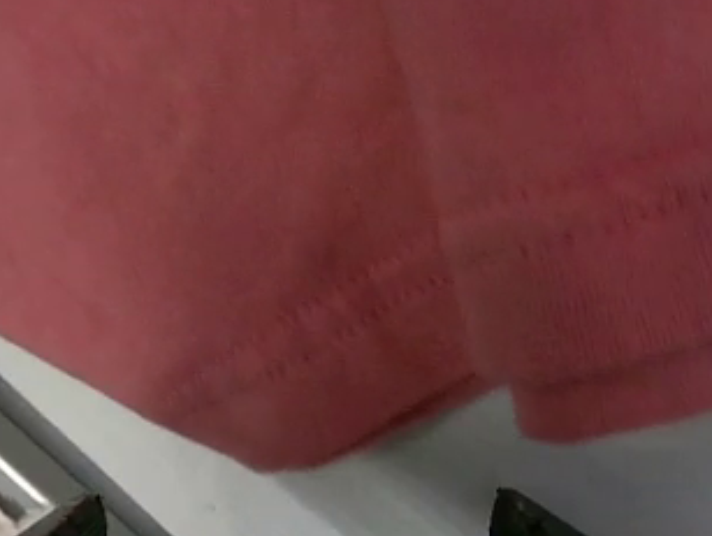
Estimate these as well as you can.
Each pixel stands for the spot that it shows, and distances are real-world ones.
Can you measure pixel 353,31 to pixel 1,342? 10.3 centimetres.
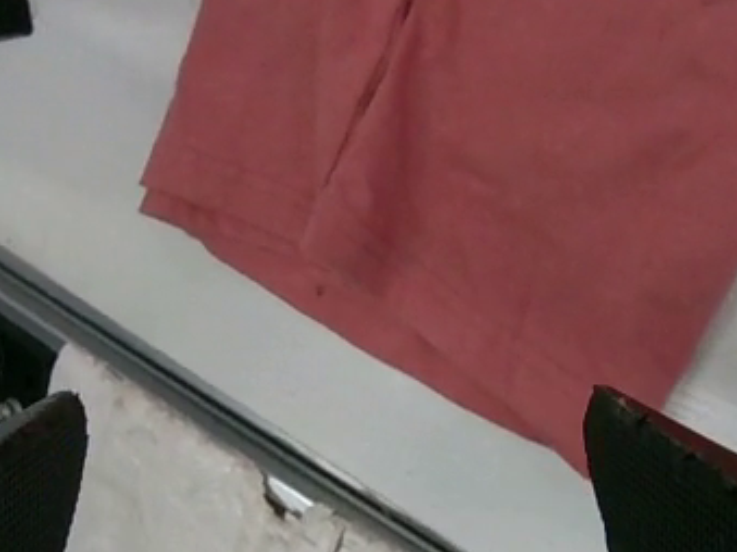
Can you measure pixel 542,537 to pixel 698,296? 10.3 centimetres.
